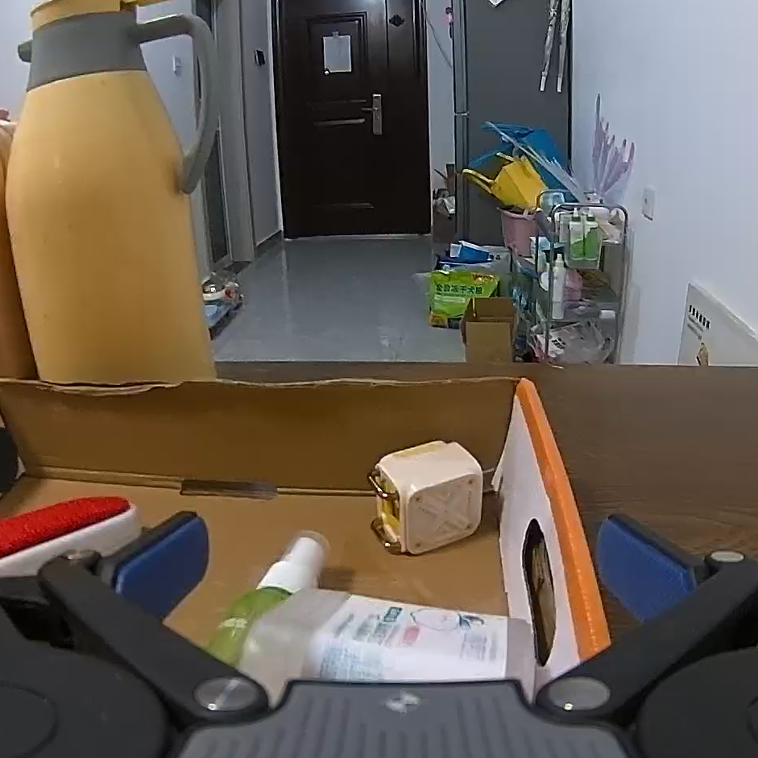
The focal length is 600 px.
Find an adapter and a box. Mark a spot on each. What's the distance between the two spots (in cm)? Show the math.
Adapter: at (432, 505), depth ≈ 26.7 cm
Box: at (243, 424), depth ≈ 31.1 cm
Gap in the image plane ≈ 10.4 cm
Depth gap = 31.1 − 26.7 = 4.4 cm
Total distance = √(gap in the image plane² + depth gap²) = √(10.4² + 4.4²) = 11.3 cm
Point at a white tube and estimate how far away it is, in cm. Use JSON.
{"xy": [412, 638], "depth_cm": 16.2}
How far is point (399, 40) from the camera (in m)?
3.919
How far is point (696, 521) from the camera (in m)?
0.288
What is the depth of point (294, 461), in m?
0.317
